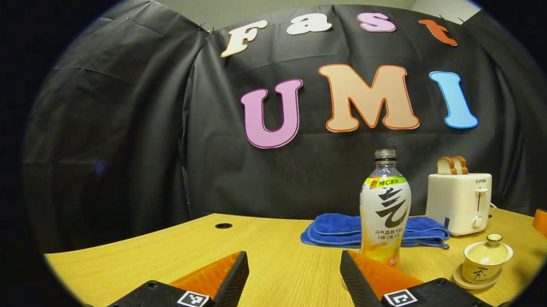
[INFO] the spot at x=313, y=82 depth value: 29.8 in
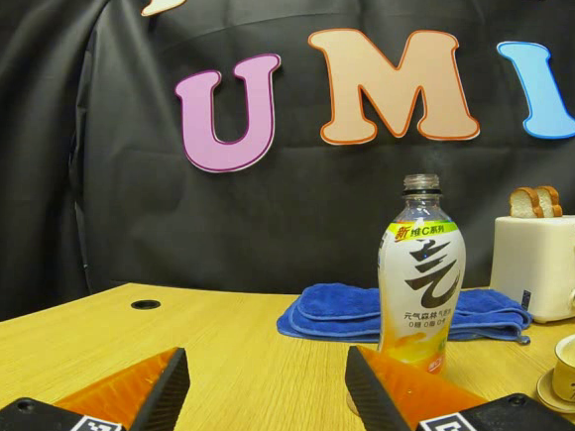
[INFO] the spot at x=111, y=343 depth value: 14.7 in
